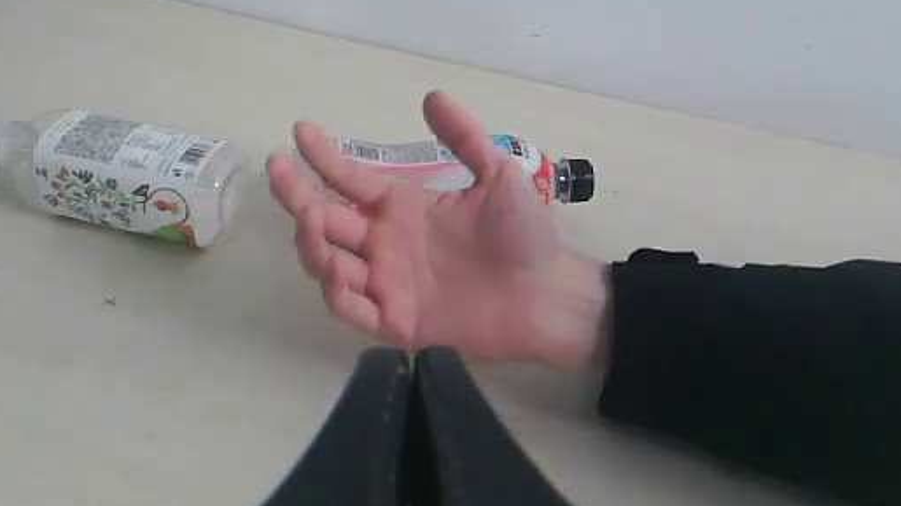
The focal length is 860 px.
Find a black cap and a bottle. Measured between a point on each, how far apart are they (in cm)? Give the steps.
Black cap: at (581, 174), depth ≈ 59.0 cm
Bottle: at (97, 168), depth ≈ 54.2 cm
Difference in the image plane ≈ 31.3 cm
Depth difference = 59.0 − 54.2 = 4.8 cm
Distance = √(difference in the image plane² + depth difference²) = √(31.3² + 4.8²) = 31.7 cm
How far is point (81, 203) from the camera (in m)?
0.558
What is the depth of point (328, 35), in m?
0.816
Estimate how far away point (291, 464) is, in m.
0.442
